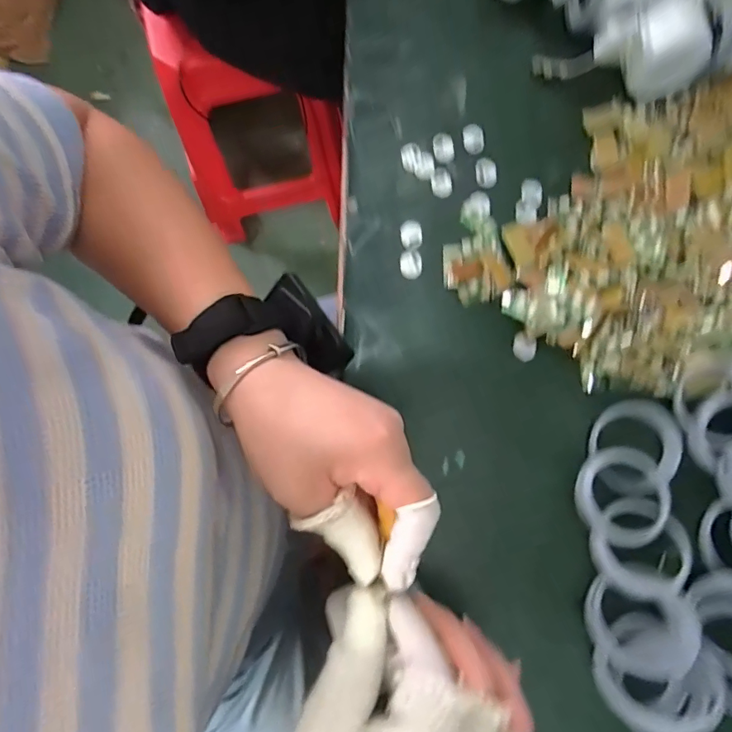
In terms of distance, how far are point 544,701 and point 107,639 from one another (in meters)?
0.730

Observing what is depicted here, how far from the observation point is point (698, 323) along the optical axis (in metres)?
0.351

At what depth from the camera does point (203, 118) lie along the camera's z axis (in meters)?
0.850

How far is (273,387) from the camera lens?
0.226 metres

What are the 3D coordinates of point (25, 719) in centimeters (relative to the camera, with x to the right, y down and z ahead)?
(-11.9, 12.3, 16.0)

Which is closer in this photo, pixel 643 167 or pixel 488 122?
pixel 643 167

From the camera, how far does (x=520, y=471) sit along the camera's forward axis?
362 millimetres

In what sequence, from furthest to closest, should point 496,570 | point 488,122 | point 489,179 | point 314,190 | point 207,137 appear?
1. point 314,190
2. point 207,137
3. point 488,122
4. point 489,179
5. point 496,570

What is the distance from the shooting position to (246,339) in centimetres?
24.4

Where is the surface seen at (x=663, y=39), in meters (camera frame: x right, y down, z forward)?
(0.239, -0.263, 0.369)

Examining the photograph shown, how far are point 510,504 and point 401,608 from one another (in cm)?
15.8

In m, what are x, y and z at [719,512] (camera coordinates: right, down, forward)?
(0.248, 0.103, 0.322)

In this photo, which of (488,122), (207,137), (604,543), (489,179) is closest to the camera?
(604,543)

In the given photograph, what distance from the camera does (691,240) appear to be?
0.363 meters

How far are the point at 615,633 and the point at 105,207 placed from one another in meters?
0.424

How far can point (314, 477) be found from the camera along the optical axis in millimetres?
215

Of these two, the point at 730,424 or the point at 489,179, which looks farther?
the point at 489,179

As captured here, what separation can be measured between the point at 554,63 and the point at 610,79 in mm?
49

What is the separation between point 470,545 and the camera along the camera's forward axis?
35.3 cm

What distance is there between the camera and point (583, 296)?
1.114 feet

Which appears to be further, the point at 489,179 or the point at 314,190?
the point at 314,190

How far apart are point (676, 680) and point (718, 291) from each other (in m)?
0.271

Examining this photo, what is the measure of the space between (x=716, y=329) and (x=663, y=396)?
0.070 meters
